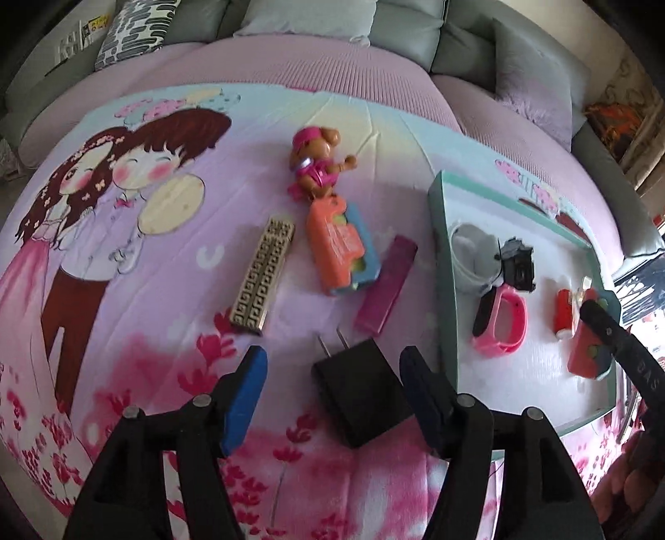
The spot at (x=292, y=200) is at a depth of 19.6 centimetres.
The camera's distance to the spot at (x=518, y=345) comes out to 15.7 centimetres.
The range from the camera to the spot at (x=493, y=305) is 16.0 centimetres.
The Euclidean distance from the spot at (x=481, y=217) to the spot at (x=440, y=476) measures 23.7 centimetres.
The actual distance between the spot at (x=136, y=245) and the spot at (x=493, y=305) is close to 27.9 centimetres.
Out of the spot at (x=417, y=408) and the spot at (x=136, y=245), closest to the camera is the spot at (x=417, y=408).
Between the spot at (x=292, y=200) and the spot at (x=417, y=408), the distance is 17.2 centimetres.
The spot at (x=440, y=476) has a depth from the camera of 12.5 centimetres.
